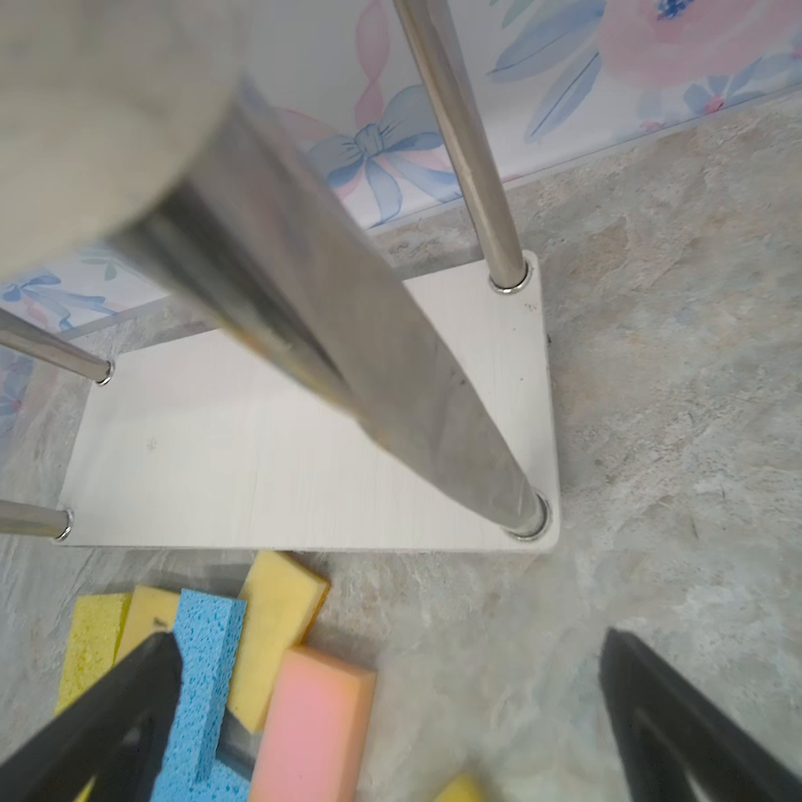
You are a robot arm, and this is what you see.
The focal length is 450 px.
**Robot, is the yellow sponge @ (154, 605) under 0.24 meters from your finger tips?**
Nope.

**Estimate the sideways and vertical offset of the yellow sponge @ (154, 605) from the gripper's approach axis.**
0.222 meters to the left, 0.270 meters down.

